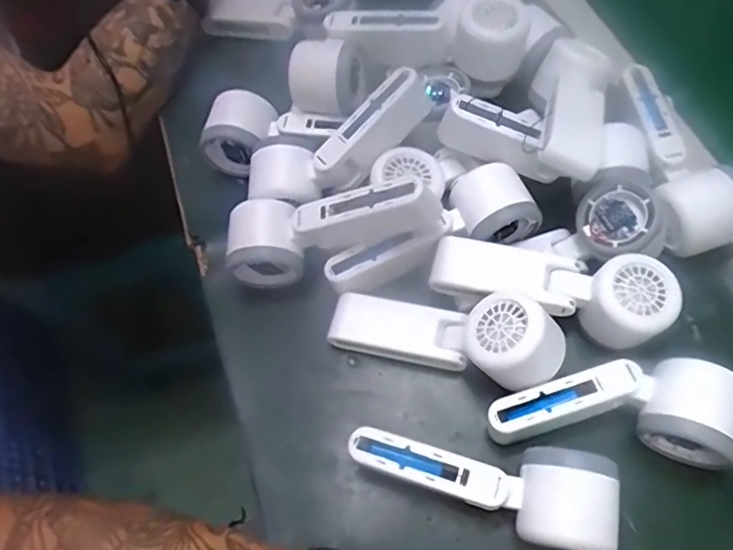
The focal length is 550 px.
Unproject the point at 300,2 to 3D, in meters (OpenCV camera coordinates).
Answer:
(-0.060, -0.250, 0.509)

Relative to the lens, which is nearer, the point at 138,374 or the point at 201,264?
the point at 201,264

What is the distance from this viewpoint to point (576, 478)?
0.314m

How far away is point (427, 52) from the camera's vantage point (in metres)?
0.461

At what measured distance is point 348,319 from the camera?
15.70 inches

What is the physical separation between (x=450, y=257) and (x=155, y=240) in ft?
1.611

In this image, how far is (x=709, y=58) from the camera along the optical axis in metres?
0.741

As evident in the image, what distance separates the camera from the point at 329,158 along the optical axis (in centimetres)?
40.9

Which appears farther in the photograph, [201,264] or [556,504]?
[201,264]

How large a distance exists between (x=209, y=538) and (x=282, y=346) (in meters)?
0.141

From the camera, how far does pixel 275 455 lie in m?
0.390

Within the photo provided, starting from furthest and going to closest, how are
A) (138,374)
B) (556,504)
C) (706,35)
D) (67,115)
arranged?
(138,374) > (706,35) > (67,115) > (556,504)

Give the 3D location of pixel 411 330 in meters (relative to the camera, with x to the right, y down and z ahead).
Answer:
(0.032, 0.039, 0.391)

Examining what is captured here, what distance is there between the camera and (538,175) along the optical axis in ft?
1.376

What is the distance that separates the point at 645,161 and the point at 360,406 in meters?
0.285

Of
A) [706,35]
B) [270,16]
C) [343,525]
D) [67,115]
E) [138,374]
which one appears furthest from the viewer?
[138,374]

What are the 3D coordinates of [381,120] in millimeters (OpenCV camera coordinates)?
(12, -114, 408)

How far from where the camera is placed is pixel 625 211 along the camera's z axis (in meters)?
0.382

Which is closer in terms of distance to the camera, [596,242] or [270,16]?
[596,242]

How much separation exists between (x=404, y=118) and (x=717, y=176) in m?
0.234

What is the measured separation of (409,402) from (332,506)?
87 millimetres

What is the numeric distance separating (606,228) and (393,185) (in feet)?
0.517

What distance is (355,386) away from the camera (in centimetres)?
40.2
